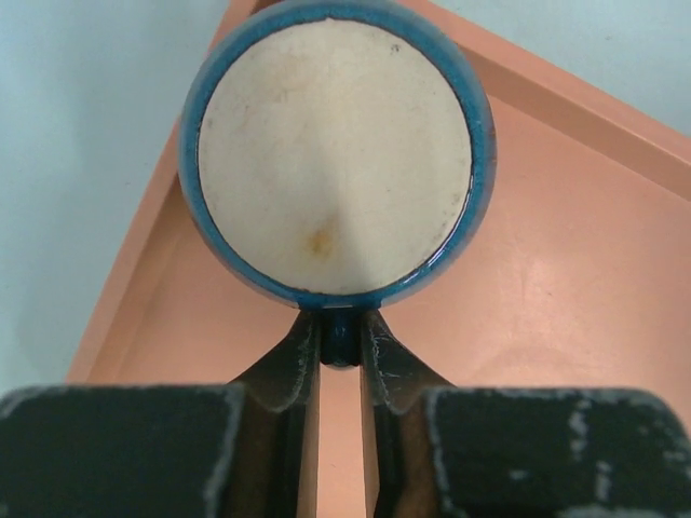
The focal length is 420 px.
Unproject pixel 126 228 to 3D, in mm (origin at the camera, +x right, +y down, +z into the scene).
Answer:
(-90, -12, 173)

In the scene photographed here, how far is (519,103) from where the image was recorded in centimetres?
15.1

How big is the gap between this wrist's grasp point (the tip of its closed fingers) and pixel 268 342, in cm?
3.7

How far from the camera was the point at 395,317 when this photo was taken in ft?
0.546

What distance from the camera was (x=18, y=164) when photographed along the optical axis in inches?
6.59

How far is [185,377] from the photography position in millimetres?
170

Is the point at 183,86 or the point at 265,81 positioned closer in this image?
the point at 265,81

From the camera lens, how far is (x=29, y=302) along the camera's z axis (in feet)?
0.589

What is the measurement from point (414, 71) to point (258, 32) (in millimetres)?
40

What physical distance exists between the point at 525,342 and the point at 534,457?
15.2 centimetres

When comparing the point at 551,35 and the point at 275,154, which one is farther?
the point at 551,35

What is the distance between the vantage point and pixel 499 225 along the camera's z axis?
160 mm

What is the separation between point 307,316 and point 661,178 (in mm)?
142

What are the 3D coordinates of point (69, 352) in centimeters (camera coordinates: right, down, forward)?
(-12.1, 4.2, 18.4)

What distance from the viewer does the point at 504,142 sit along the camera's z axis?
0.154m

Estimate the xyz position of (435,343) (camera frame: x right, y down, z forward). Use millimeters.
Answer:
(36, 34, 169)

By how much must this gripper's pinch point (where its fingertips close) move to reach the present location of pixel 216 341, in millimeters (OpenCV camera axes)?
(-49, 15, 17)

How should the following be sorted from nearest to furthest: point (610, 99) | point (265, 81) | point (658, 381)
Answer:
point (265, 81)
point (610, 99)
point (658, 381)

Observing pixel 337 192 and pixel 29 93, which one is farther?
pixel 29 93

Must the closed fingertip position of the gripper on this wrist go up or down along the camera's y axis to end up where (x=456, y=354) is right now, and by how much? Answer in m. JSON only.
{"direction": "down", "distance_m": 0.021}

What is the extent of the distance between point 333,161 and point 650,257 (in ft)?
0.450

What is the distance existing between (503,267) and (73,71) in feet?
0.593

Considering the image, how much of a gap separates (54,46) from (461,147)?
6.16 inches

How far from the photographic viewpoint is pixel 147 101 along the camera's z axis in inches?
6.39

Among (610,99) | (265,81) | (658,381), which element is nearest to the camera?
(265,81)

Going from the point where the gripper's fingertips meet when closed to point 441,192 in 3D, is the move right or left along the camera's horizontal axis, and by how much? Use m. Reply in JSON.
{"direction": "right", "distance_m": 0.026}

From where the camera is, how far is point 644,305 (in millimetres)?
168
